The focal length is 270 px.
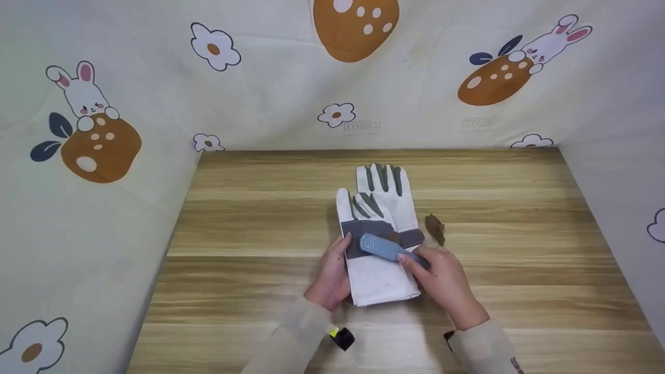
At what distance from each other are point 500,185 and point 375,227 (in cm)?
36.6

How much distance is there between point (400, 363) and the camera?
0.502 metres

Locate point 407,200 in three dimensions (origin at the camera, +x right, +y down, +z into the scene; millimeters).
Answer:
(176, 38, 669)

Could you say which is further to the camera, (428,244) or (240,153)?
(240,153)

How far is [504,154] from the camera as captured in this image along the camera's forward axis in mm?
734

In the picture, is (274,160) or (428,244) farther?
(274,160)

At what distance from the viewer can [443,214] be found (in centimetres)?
65.1

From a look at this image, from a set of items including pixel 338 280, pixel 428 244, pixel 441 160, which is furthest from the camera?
pixel 441 160

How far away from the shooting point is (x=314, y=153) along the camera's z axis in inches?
30.74

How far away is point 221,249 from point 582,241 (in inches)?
32.25

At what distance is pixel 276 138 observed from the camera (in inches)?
28.36

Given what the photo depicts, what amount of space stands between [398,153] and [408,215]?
19.4cm

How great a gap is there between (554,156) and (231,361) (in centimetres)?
90.2

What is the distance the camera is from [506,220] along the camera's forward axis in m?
0.638

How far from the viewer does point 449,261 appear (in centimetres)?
46.2

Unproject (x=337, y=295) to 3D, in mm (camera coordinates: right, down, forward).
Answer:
(1, 194, 477)

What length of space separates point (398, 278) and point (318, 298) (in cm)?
15.2

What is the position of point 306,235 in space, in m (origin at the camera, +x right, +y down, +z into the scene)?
(-0.071, 0.120, 0.644)

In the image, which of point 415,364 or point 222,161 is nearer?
point 415,364

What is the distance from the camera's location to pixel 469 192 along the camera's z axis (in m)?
0.675

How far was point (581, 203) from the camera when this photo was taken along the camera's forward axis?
64.9 centimetres

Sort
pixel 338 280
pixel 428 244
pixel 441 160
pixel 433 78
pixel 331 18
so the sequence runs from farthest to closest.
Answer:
pixel 441 160
pixel 428 244
pixel 433 78
pixel 338 280
pixel 331 18

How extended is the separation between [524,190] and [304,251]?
56.3 cm
